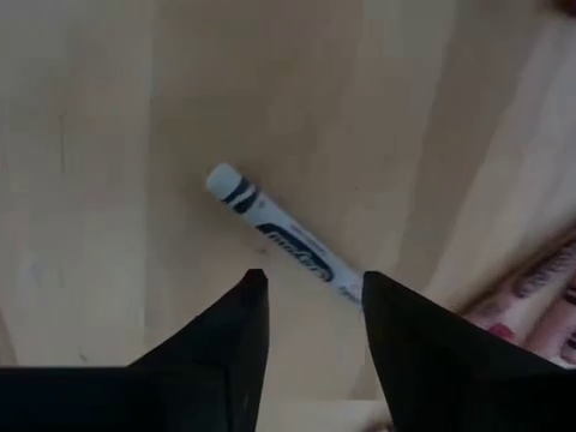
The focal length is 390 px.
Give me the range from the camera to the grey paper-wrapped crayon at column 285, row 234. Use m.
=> ~0.116 metres.
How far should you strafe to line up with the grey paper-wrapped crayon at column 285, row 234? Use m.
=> Left 0.010 metres.
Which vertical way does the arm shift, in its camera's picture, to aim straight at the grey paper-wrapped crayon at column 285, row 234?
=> Up.
